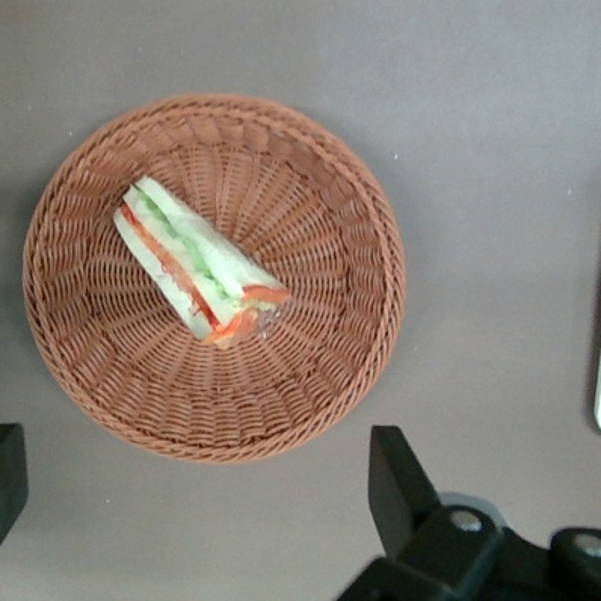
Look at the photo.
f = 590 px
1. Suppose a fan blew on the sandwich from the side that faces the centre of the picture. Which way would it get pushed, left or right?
Left.
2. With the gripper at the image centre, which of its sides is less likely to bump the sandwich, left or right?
Right.
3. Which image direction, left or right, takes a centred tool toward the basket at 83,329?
Left.
